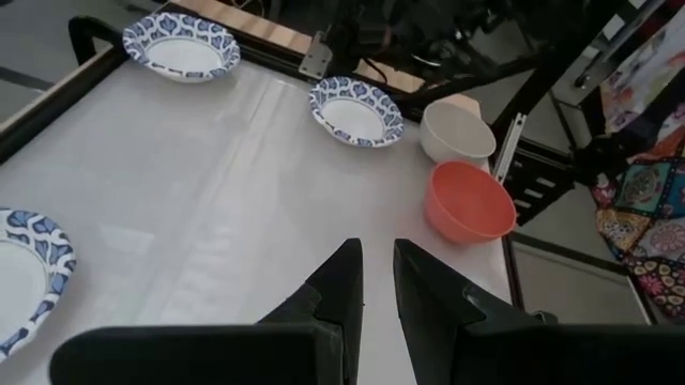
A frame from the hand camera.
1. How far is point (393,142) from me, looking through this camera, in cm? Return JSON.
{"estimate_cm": 65.2}
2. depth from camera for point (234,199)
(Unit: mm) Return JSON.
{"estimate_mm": 505}
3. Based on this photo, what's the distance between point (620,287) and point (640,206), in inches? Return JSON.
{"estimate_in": 18.3}
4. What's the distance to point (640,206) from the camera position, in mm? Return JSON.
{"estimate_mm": 1850}
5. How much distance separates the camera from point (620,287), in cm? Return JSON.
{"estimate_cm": 173.8}
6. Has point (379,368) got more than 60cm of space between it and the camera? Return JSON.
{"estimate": false}
